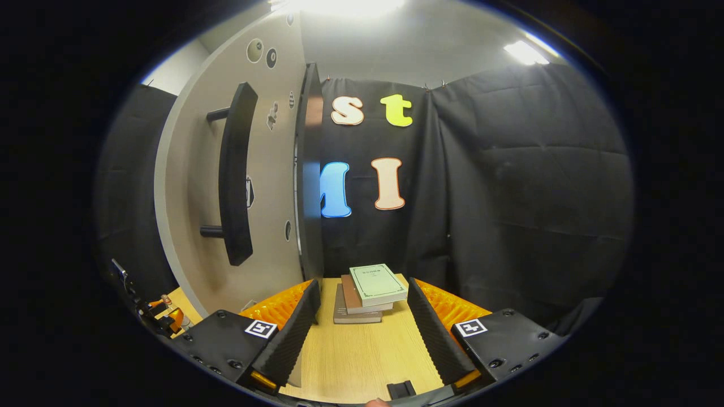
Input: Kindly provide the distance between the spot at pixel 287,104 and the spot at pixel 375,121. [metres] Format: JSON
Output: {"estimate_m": 0.679}
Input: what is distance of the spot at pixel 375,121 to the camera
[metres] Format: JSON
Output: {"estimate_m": 0.845}
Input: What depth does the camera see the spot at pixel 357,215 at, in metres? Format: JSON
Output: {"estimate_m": 0.847}
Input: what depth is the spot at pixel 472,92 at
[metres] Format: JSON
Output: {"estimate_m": 0.616}
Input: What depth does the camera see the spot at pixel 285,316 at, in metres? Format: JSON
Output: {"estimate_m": 0.082}
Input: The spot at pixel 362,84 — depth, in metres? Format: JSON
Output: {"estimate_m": 0.831}
